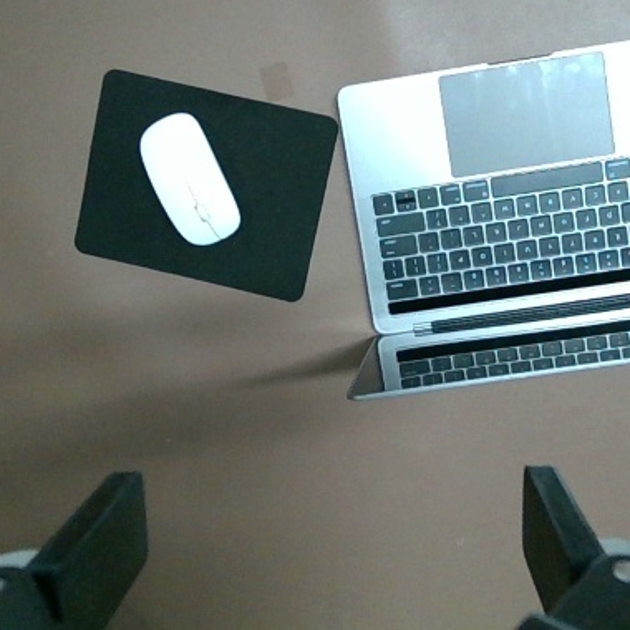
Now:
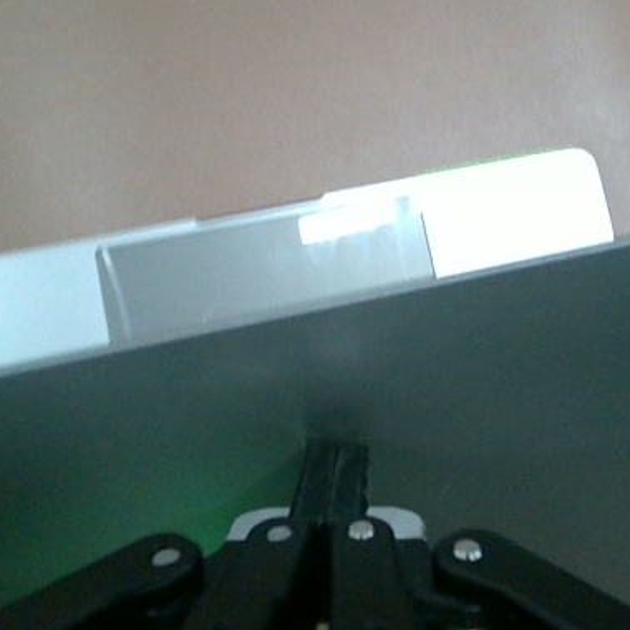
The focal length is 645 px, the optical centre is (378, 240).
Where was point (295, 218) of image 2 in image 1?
[537, 63]
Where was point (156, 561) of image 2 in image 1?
on the gripper
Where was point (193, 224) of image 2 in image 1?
[485, 66]
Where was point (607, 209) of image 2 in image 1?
out of view
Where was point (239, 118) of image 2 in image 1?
[509, 9]
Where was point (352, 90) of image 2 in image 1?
out of view
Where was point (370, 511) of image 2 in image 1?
on the gripper
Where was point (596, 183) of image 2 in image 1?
out of view
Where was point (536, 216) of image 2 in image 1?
out of view
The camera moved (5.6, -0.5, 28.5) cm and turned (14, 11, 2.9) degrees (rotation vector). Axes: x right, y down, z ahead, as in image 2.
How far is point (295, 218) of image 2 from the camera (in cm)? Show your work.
In image 1: (537, 63)
Lens distortion: small
With the camera's turn undone = (537, 63) rotated by (-14, -11, -2.9) degrees = (402, 223)
Parallax in x = 402 - 295 = 107 px
Pixels from centre = 402 - 378 = 24 px
Depth = (focal length * move right - pixels from centre * move ahead) / parallax = (645 * 5.6 - 24 * 28.5) / 107 = (3612 - 684) / 107 = 2928 / 107 = 27.4 cm
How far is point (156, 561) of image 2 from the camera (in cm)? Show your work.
In image 1: it moves with the camera, so can't triangulate
Depth: about 10.7 cm
